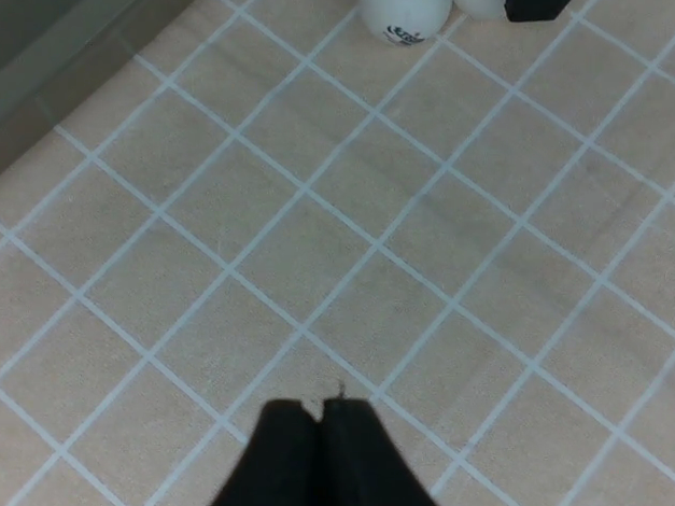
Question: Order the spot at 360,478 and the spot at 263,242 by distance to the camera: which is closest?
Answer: the spot at 360,478

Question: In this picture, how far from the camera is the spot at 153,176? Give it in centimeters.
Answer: 39.8 centimetres

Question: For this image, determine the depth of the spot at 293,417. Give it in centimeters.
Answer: 10.9 centimetres

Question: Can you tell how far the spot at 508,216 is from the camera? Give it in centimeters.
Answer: 40.0 centimetres

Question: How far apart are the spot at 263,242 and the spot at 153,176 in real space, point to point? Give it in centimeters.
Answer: 5.4 centimetres

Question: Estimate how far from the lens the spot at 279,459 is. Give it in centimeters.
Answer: 9.8 centimetres

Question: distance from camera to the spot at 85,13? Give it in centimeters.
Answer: 31.9 centimetres

